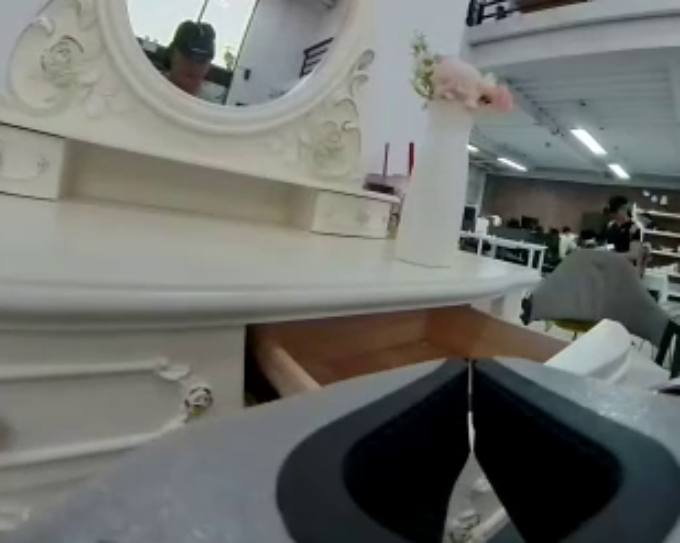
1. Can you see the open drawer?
yes
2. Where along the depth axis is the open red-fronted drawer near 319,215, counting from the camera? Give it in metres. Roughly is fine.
no open red-fronted drawer visible
